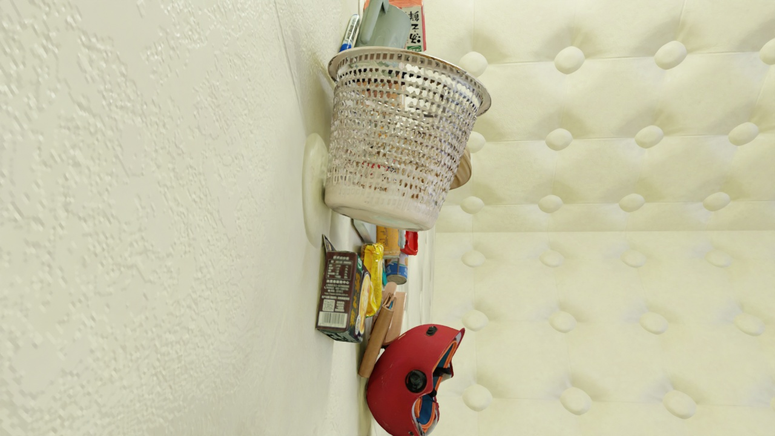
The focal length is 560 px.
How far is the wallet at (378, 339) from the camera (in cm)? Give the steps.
Edge pixels: (395, 289), (361, 377)
Actual span: about 16.9 cm
Span in the image = sqrt((395 - 361)^2 + (377 - 289)^2) = 94 px
Distance from the camera = focal length * actual span / span in the image = 560 * 16.9 / 94 = 100.7 cm
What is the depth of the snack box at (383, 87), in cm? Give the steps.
Edge pixels: (355, 82), (404, 82)
Actual span: about 9.0 cm
Span in the image = 404 - 355 = 49 px
Distance from the camera = focal length * actual span / span in the image = 560 * 9.0 / 49 = 102.9 cm
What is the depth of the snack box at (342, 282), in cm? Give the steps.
Edge pixels: (346, 251), (340, 341)
Actual span: about 12.3 cm
Span in the image = sqrt((346 - 340)^2 + (341 - 251)^2) = 90 px
Distance from the camera = focal length * actual span / span in the image = 560 * 12.3 / 90 = 76.5 cm
